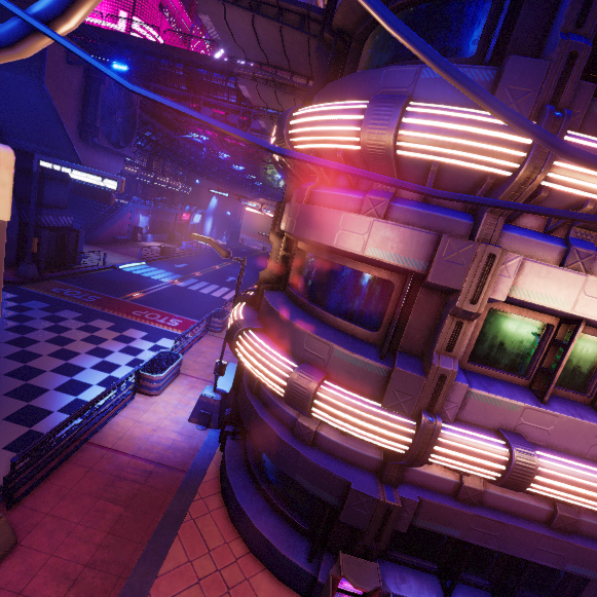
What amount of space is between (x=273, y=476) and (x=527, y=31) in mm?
9656

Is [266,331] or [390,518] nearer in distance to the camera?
[390,518]

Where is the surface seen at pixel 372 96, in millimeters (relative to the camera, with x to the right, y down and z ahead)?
(1241, -3412, 5601)

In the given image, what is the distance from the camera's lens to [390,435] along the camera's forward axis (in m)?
5.48

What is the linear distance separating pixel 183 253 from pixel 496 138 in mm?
41705

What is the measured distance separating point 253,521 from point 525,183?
329 inches

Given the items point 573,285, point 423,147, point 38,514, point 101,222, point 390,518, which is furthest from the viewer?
point 101,222

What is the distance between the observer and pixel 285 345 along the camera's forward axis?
6.88 meters

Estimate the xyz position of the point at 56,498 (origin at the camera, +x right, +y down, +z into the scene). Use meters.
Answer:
(-5.51, 4.55, 7.30)

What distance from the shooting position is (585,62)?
441cm

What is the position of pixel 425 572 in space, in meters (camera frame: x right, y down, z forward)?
(2.79, 6.02, 7.26)

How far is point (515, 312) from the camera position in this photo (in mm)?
6023

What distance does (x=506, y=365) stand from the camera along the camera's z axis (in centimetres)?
641

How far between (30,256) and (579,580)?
26.9 meters

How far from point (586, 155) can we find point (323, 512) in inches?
295

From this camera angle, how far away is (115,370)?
13128 mm

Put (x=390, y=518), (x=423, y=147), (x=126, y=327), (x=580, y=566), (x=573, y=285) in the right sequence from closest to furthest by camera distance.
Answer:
(x=423, y=147) → (x=573, y=285) → (x=390, y=518) → (x=580, y=566) → (x=126, y=327)

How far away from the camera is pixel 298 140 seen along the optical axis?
6.35m

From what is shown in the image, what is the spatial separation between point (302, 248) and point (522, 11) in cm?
523

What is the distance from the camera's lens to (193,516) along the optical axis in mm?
7839

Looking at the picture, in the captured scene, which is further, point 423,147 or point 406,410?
point 406,410

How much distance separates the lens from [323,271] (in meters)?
7.22
